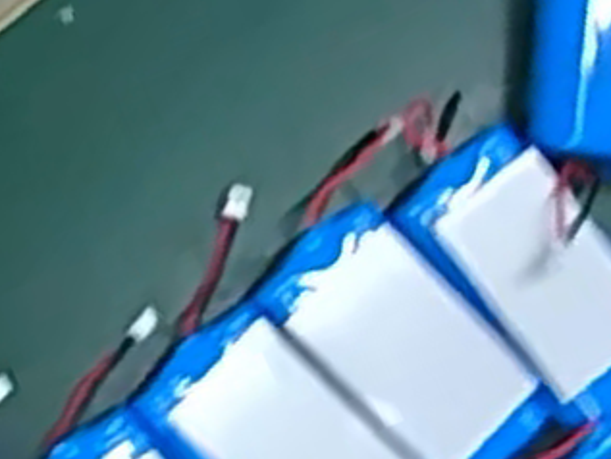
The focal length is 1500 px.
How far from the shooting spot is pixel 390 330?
34.6 centimetres

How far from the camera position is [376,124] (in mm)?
368

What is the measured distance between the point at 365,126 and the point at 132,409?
90 mm

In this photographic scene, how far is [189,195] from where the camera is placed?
358 mm

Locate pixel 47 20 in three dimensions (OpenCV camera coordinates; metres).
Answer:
(-0.062, -0.051, 0.359)

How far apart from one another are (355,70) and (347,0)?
1.8cm

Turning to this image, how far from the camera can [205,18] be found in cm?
36.7

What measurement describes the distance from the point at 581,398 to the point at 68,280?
122 millimetres

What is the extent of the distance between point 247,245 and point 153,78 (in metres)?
0.05

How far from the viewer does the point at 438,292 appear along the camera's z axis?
348mm

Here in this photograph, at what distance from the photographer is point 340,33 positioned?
37.3 centimetres

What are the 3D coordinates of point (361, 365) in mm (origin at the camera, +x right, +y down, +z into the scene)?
(13, 31, 344)

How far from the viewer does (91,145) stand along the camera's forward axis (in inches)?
14.02

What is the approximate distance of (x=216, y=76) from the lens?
36.5 centimetres

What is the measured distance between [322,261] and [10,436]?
3.25 inches

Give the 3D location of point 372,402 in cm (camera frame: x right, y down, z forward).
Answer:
(1.5, 3.9, 34.5)

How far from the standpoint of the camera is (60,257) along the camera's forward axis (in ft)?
1.15
